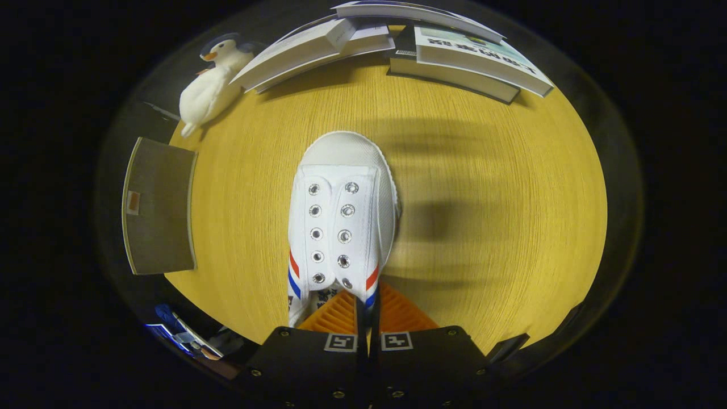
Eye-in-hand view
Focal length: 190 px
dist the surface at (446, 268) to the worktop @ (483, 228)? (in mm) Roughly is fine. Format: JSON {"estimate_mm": 60}
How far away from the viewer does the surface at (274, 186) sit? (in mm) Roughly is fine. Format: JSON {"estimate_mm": 205}
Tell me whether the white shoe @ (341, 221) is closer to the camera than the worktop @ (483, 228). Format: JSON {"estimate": true}
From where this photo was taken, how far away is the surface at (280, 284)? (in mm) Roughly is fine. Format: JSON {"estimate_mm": 202}
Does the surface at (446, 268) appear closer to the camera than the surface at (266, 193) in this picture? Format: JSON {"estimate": true}
